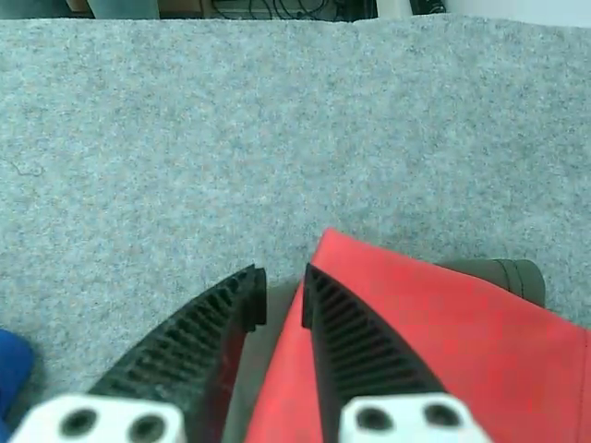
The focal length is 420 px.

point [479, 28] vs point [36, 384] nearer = Point [36, 384].
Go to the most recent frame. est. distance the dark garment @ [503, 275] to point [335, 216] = 3.8 inches.
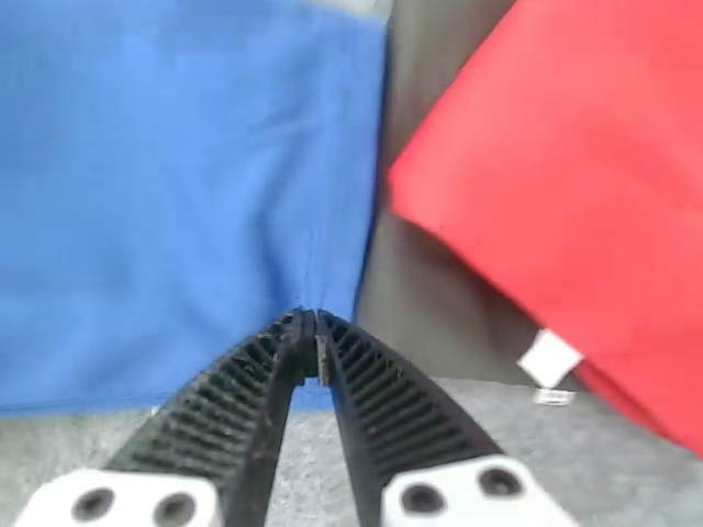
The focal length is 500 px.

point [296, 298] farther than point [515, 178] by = 1.0 inches.
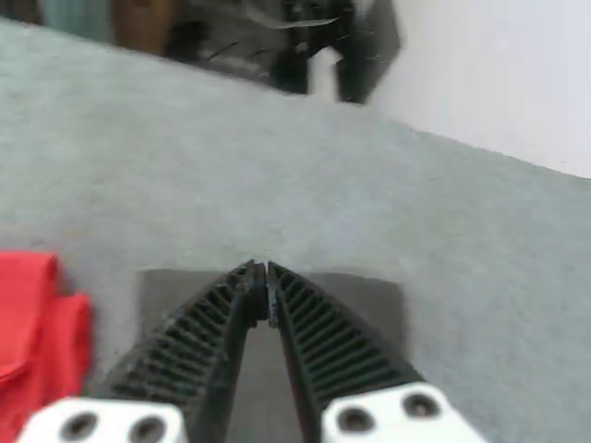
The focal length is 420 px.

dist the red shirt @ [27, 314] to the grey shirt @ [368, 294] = 8.6 inches.
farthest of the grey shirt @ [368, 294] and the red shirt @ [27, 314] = The grey shirt.
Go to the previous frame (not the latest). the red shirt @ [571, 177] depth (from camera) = 6.2 inches.
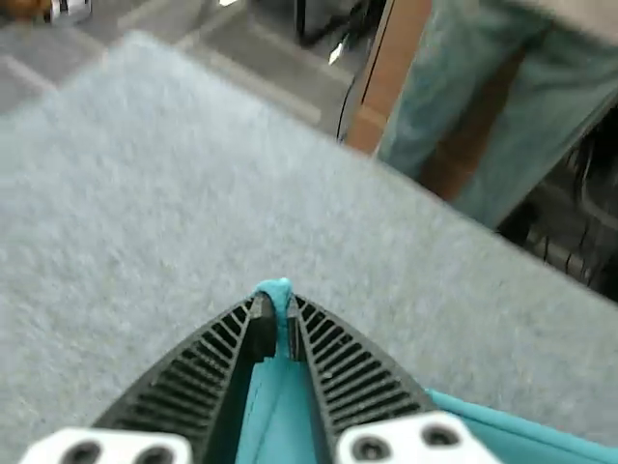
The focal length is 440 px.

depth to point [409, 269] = 15.8 inches.
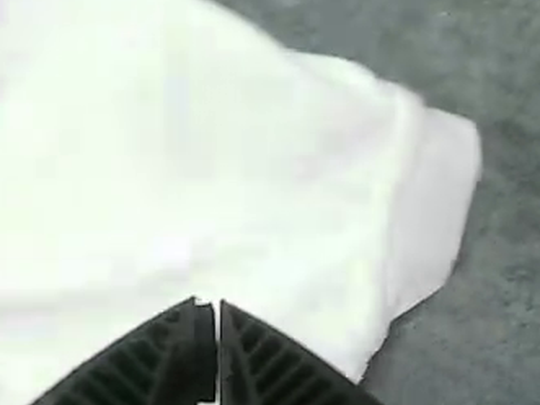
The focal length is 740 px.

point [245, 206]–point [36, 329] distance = 2.6 inches.
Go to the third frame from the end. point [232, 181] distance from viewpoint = 13.1 inches.
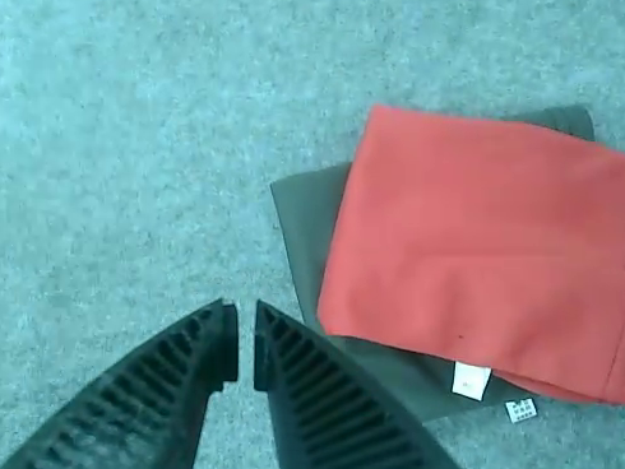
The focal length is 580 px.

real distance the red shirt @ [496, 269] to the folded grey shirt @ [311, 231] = 4.0 inches.
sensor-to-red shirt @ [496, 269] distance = 11.6 inches.
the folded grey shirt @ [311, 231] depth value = 13.2 inches.
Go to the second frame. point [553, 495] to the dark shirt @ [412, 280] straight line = 4.9 inches.
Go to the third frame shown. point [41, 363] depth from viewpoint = 9.5 inches.
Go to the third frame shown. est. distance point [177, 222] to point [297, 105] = 6.3 inches.
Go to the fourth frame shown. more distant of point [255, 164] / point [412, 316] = Point [255, 164].
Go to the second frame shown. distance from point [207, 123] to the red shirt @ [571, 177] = 4.9 inches.
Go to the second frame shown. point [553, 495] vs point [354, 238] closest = Point [354, 238].
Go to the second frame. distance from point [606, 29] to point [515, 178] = 2.4 inches.
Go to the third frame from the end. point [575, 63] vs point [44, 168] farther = Point [575, 63].
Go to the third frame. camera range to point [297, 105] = 15.1 inches.
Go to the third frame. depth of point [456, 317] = 13.6 inches.
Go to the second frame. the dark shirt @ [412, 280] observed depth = 6.8 inches.
